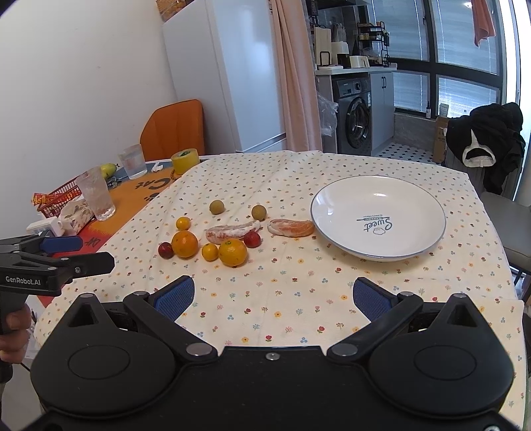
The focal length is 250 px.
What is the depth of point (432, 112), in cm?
208.5
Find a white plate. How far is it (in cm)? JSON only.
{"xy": [382, 219], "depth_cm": 36.3}
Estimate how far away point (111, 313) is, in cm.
7.1
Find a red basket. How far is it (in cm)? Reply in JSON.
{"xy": [69, 190], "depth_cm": 55.4}
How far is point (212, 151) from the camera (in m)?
1.28
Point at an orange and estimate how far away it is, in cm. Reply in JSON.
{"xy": [185, 244], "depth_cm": 35.3}
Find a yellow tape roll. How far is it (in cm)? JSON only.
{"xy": [187, 159], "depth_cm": 64.8}
